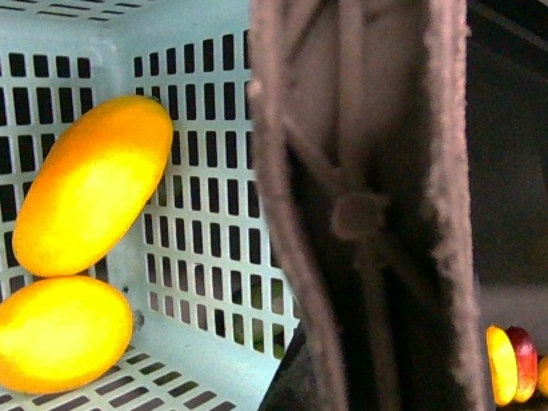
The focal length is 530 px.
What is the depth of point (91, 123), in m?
0.282
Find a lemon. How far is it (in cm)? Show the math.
Position in the image: (55, 332)
Endpoints: (32, 285), (83, 386)
Span in the image = √((83 − 32)² + (386 − 285)²) = 113 px
True span ≈ 6.2 cm
Depth = focal length × true span / span in the image = 530 × 6.2 / 113 = 29.1 cm
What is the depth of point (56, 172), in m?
0.269
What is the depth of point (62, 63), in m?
0.313
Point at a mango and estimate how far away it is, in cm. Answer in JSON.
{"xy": [95, 187], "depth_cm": 27.1}
